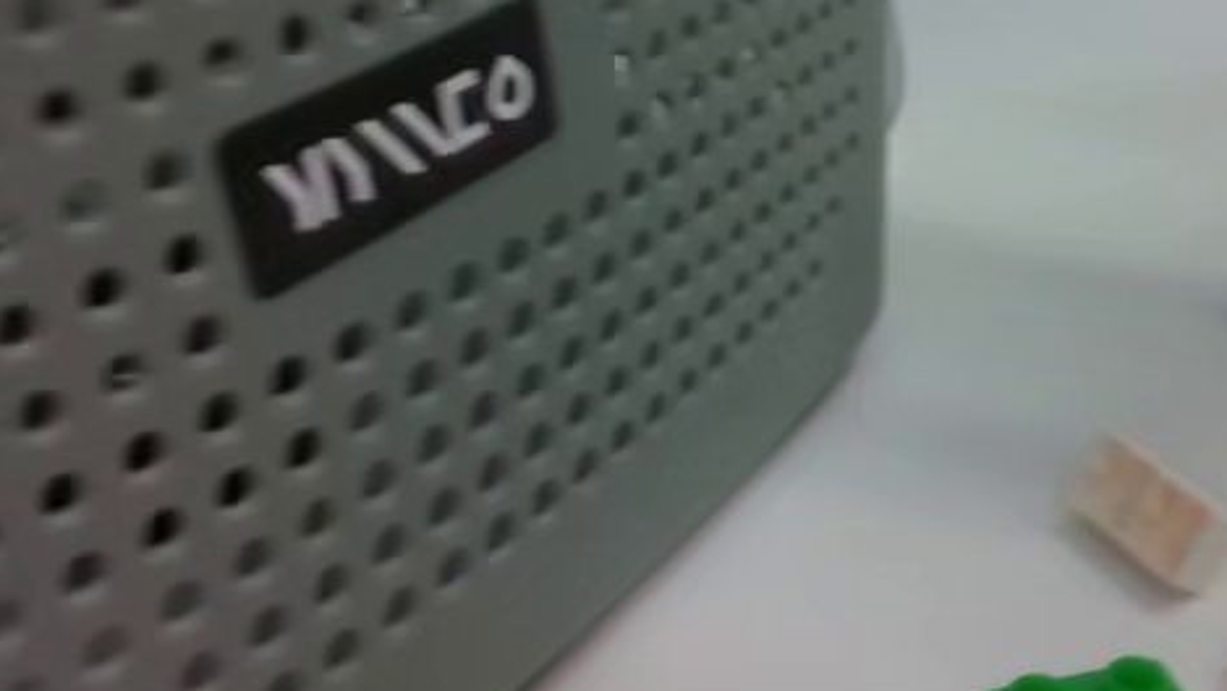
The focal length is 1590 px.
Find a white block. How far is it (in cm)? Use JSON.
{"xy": [1152, 514], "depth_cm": 28.9}
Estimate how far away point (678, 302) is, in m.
0.272
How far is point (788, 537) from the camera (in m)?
0.303
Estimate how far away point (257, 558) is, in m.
0.198
